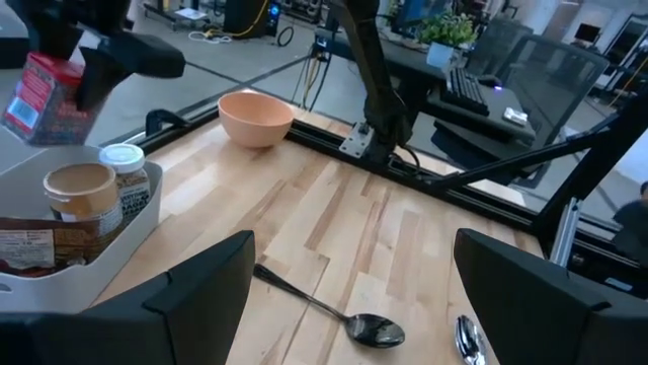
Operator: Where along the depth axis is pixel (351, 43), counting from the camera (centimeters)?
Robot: 51.0
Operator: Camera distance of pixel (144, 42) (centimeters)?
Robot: 29.8
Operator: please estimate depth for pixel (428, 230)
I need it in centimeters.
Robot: 58.7
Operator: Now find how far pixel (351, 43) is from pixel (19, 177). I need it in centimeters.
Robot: 46.0
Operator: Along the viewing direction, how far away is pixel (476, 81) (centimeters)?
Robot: 136.7
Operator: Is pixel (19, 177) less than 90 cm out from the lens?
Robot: yes
